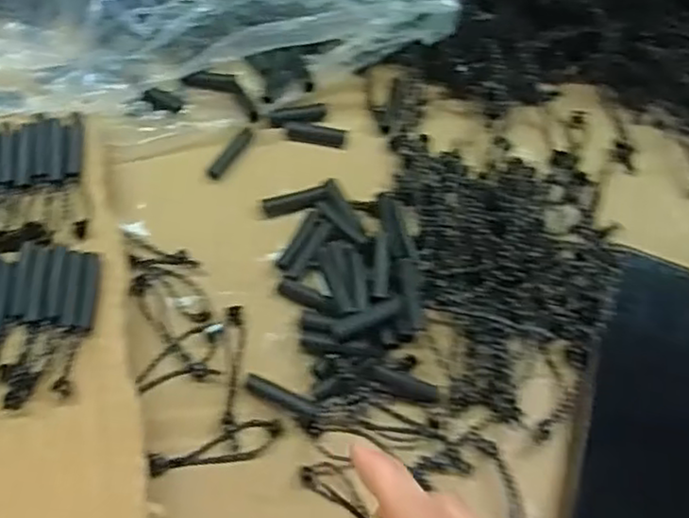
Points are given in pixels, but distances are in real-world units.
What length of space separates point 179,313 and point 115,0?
0.589 feet

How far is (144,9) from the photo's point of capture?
1.184 ft

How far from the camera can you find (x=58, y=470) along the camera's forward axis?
297mm

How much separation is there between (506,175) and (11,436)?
0.956ft

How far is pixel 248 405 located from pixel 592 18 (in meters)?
0.300

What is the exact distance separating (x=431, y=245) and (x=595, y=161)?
0.122 meters

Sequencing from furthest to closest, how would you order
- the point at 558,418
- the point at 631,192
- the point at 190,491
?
the point at 631,192, the point at 558,418, the point at 190,491

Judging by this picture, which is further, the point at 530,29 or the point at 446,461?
the point at 530,29

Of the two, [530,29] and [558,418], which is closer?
[558,418]

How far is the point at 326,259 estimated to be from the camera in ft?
1.213

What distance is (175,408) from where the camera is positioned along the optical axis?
0.338m

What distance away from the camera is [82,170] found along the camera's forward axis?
0.341 meters

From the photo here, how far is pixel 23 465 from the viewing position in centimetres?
29.8

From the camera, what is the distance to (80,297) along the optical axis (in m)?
0.317

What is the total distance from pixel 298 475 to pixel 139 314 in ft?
0.364

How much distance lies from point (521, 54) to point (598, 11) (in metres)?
0.052

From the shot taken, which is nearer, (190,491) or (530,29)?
(190,491)

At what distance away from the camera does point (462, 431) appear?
35.6cm

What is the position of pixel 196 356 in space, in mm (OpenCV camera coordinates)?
(-78, 48, 346)

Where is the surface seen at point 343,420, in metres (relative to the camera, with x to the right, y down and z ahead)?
(-0.005, 0.076, 0.353)

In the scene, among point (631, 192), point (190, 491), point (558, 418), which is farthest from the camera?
point (631, 192)

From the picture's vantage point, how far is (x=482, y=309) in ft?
1.215

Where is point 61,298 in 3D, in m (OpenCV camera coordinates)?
(-0.140, 0.019, 0.316)
